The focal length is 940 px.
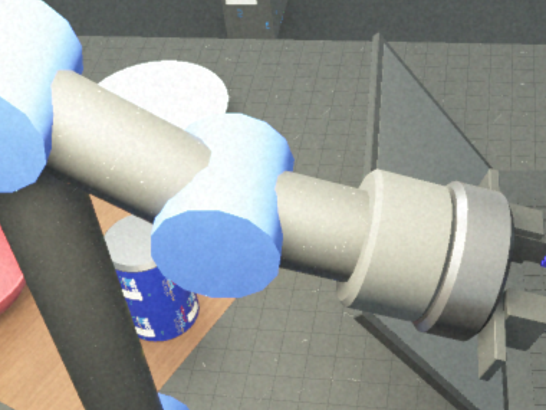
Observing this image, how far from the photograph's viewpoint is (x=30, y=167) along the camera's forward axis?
0.439 meters

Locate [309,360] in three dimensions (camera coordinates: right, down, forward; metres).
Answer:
(0.034, 0.146, 0.874)

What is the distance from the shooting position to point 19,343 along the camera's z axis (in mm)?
930

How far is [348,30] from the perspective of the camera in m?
2.518

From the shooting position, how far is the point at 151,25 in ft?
8.648

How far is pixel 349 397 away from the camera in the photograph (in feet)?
2.751

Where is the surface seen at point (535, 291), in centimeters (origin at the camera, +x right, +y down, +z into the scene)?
(25.3, 8.3, 88.8)

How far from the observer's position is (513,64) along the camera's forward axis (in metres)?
1.164

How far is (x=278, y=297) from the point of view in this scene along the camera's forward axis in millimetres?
935

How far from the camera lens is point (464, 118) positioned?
1100mm

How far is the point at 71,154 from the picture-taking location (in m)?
0.444

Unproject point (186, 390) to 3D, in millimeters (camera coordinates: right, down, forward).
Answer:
(-81, 173, 865)
